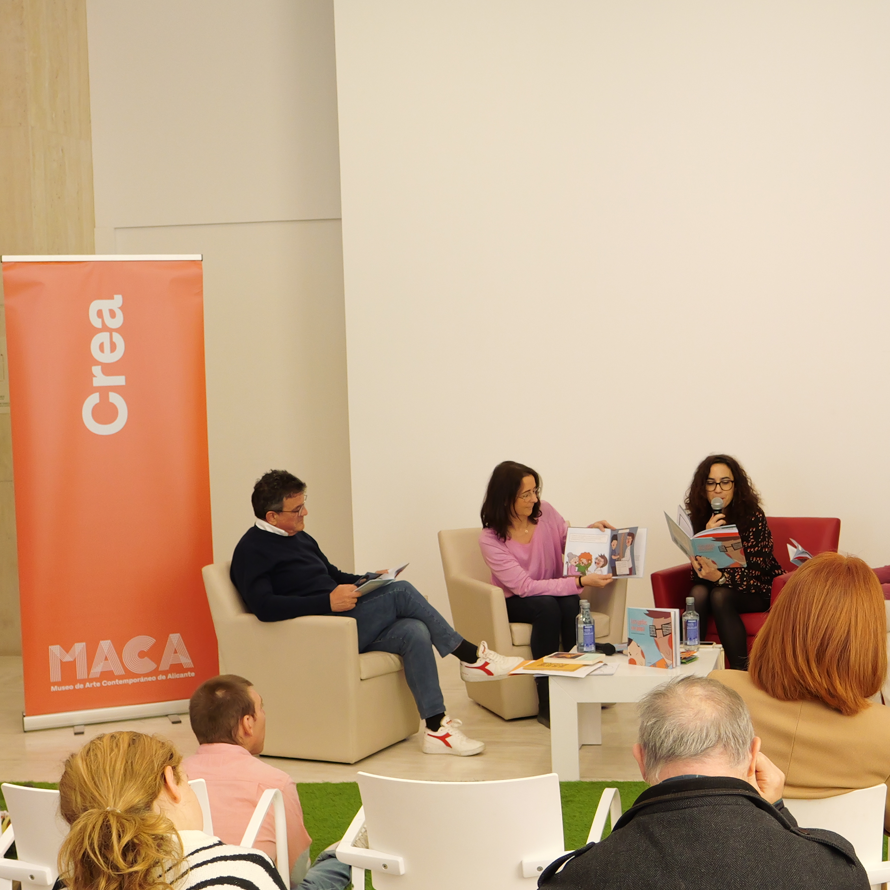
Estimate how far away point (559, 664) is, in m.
5.982
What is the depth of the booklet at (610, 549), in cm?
680.0
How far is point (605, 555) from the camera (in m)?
6.750
